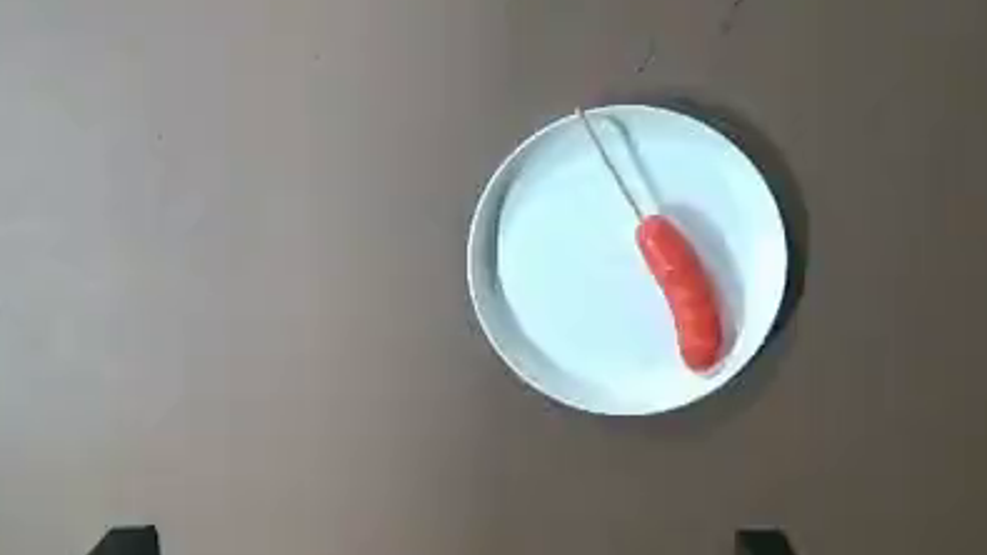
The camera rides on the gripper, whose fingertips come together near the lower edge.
Only counting the approach direction, the plate at column 555, row 323 is forward of the fingertip plane by 42 cm.
For the fingers to line up with the plate at column 555, row 323, the hand should shift 4 cm right.
